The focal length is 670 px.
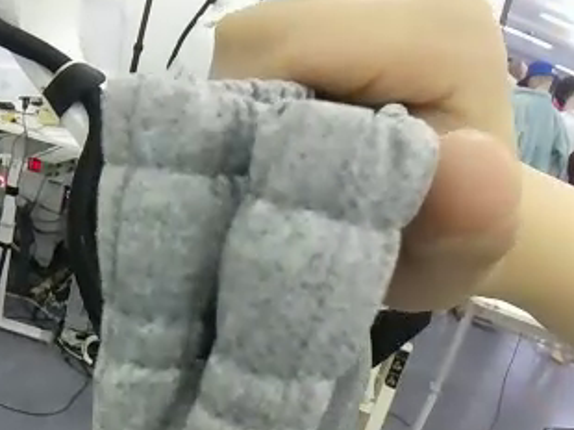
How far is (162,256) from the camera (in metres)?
0.07

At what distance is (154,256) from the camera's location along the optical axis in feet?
0.24

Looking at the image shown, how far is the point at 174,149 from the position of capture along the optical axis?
0.07 metres

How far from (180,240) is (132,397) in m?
0.02

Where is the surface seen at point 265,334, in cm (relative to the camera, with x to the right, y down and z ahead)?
(-0.2, 1.3, 7.1)

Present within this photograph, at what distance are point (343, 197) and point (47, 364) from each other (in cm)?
253.9

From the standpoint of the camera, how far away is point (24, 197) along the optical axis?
98.64 inches

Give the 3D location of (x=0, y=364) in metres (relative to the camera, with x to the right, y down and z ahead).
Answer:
(-1.049, 0.538, 2.275)

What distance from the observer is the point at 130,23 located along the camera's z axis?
2355 millimetres

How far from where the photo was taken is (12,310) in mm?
2547

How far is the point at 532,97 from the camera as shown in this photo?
3.66 m

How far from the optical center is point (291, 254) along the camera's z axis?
0.07m

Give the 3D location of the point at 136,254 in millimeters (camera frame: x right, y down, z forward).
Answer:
(-17, 4, 75)

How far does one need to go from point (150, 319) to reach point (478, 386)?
3428 millimetres

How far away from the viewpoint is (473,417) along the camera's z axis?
2907 millimetres

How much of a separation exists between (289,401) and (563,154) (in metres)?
4.02
